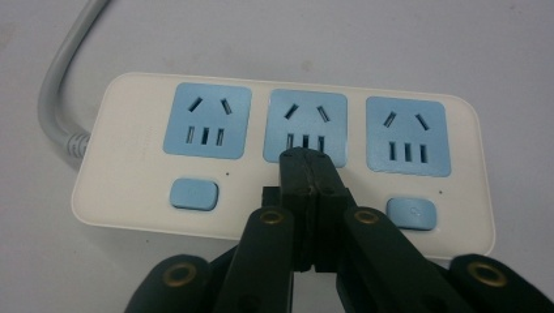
Judge whether the power strip at pixel column 131, row 181 lies more than 3 inches away from the camera. Write 1 for yes and 0 for no. Answer: 1
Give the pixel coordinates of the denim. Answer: Denim not visible.
